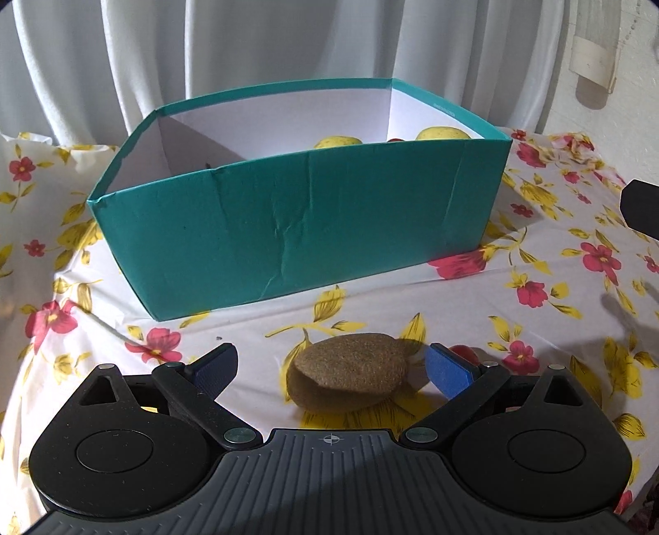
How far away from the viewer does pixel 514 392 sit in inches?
3.12

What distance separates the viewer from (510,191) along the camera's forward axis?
1.118 ft

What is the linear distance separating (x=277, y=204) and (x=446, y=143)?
0.359ft

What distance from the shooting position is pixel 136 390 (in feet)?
0.252

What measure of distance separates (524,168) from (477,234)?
0.884ft

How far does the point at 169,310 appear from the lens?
0.199 m

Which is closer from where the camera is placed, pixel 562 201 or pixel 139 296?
pixel 139 296

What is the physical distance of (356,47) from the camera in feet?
1.302

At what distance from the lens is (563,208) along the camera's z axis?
326 millimetres

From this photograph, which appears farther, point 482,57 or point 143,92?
point 482,57

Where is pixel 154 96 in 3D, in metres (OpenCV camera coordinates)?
(-0.257, -0.256, 0.344)

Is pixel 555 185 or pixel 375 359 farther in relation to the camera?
pixel 555 185

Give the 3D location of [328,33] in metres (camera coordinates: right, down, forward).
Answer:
(-0.002, -0.369, 0.374)

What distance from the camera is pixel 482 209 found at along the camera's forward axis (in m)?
0.224

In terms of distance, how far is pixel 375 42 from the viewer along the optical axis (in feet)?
1.284

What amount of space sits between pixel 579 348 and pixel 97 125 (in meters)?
0.686

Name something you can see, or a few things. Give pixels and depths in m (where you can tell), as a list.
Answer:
- small red fruit [463,352]
- teal box [288,222]: 0.177 m

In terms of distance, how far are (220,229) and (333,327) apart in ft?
0.318
